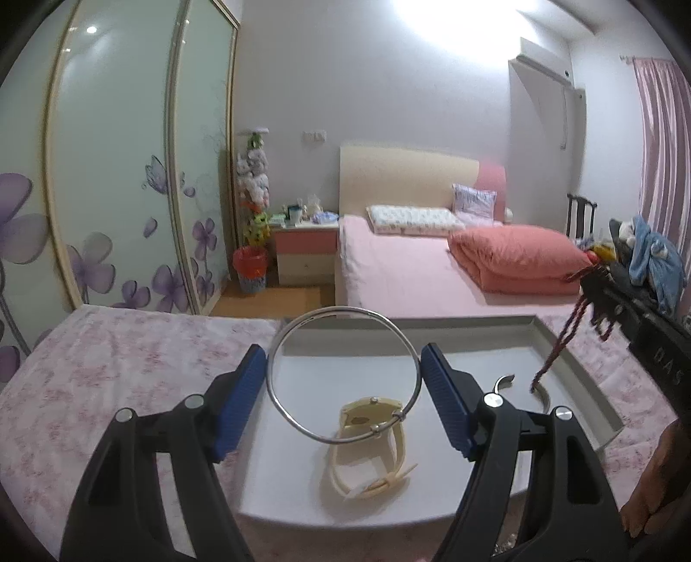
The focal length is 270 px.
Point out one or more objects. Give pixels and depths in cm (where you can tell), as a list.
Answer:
- pink bed (410, 276): 117.0 cm
- silver bangle (342, 374)
- cream watch (367, 449): 17.5 cm
- white tray (575, 358)

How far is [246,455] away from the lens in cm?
16.3

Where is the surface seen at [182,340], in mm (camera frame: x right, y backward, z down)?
(-200, -277, 72)

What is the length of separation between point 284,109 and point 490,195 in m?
1.82

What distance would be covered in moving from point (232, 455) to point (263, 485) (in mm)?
36

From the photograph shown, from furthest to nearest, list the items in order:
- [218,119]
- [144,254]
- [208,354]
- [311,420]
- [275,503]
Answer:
[218,119] > [144,254] > [208,354] > [311,420] > [275,503]

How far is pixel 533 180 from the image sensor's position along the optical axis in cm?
197.3

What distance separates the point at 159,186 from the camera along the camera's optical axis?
1013 millimetres

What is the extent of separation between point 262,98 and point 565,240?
2267mm

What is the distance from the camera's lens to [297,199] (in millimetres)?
2020

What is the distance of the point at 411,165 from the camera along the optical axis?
1.88 metres

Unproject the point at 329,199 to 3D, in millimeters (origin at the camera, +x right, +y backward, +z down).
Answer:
(-124, -2035, -654)

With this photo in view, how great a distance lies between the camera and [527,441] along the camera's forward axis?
0.06m

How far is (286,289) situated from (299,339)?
1.68 meters

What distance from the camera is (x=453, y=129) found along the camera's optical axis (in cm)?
180.5

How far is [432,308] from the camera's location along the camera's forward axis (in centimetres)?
94.6

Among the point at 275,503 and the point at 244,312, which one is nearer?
the point at 275,503

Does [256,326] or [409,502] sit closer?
[409,502]
